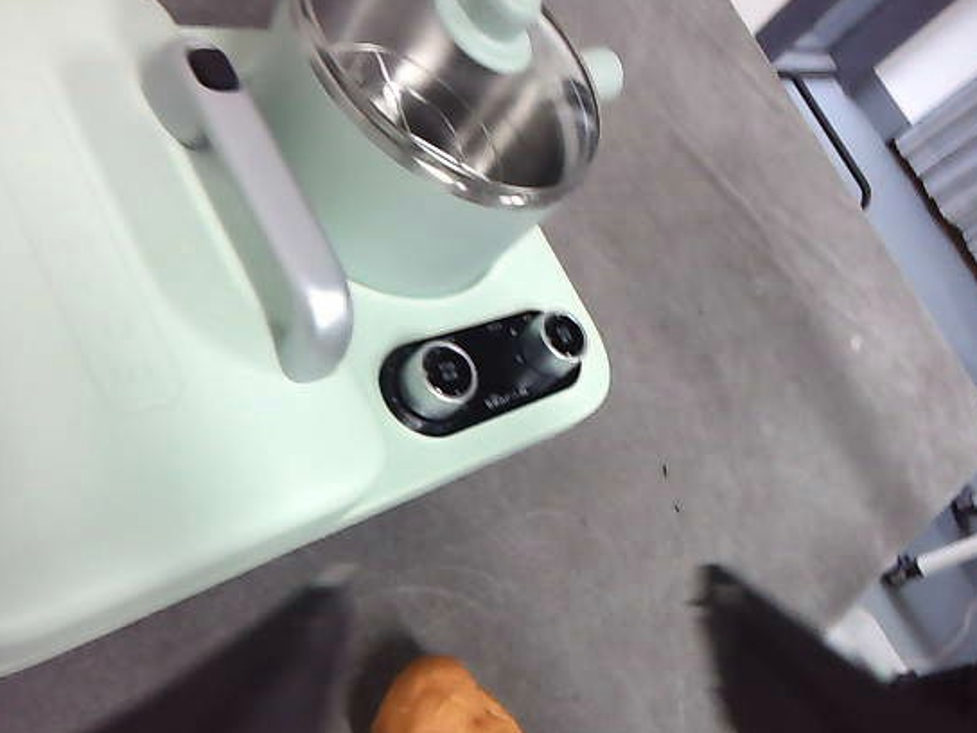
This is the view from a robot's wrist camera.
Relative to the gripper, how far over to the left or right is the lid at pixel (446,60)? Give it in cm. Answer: 3.6cm left
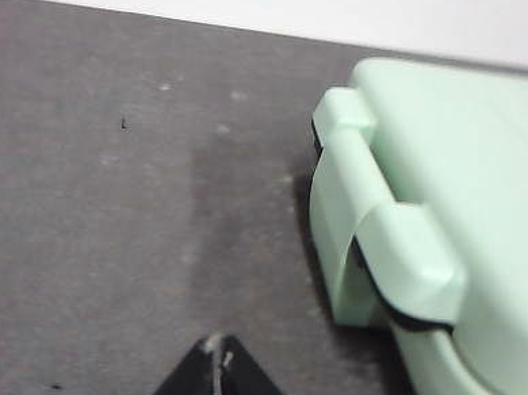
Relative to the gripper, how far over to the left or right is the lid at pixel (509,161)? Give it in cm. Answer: 13.5cm right
